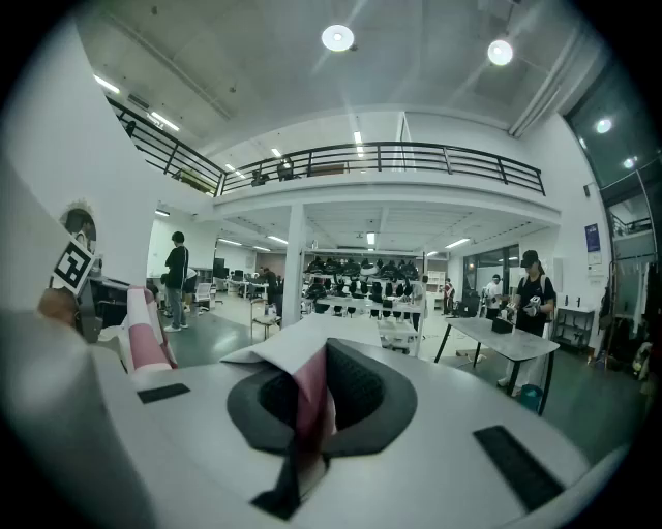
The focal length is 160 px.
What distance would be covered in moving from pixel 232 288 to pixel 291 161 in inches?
238.87

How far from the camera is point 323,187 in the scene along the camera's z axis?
2.539 metres

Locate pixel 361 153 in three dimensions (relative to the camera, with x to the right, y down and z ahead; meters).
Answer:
(0.603, -1.994, 2.585)

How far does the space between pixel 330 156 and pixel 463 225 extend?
3.515 m

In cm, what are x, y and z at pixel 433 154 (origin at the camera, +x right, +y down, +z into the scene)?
(192.5, -194.5, 225.8)

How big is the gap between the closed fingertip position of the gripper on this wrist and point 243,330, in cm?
328.9

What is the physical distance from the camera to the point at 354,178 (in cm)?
231.0

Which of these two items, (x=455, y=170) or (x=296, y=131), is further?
(x=296, y=131)

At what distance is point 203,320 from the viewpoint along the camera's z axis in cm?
267.5

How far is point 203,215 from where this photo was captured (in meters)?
3.450

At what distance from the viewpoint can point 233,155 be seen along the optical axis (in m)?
5.668

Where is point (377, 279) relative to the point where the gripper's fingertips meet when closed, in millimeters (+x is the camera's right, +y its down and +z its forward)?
(716, 238, 2164)

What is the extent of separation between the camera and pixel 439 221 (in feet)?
10.874

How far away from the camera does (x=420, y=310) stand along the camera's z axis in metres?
2.099

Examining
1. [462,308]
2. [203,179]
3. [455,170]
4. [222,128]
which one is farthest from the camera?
[462,308]

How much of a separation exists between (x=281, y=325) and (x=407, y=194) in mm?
2934

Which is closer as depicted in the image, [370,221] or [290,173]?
[290,173]

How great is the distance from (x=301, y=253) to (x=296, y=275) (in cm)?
37.8

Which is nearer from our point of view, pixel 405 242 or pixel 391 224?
pixel 391 224

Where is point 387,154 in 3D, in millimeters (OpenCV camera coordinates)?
(1099, -1999, 2554)

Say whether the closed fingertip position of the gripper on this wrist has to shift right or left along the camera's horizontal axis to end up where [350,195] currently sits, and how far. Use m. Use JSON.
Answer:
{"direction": "right", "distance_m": 0.342}

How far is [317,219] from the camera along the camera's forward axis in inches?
162.20

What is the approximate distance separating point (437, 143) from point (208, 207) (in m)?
5.337

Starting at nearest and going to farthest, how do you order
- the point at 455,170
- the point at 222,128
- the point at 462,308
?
the point at 455,170 → the point at 222,128 → the point at 462,308

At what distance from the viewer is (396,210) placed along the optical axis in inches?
122.30

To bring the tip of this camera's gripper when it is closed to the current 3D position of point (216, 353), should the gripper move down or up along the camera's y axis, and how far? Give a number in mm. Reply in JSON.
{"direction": "down", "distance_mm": 1239}

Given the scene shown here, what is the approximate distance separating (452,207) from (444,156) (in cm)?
109.2
